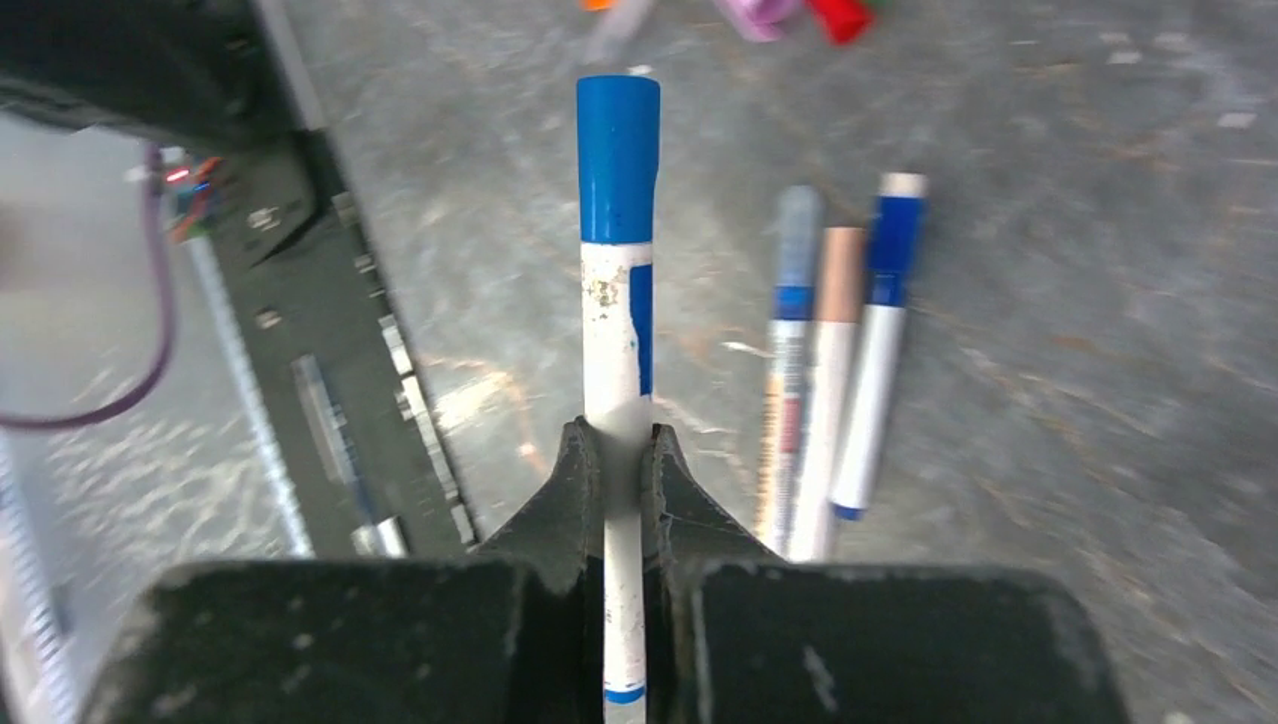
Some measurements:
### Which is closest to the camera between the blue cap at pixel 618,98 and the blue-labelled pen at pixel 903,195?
The blue cap is the nearer one.

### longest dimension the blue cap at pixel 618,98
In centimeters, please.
Somewhere around 3.0 centimeters.

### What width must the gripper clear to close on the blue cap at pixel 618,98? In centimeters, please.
Maybe 1.5 centimeters.

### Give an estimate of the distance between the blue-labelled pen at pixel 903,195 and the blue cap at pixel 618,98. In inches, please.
Best guess: 4.5 inches.

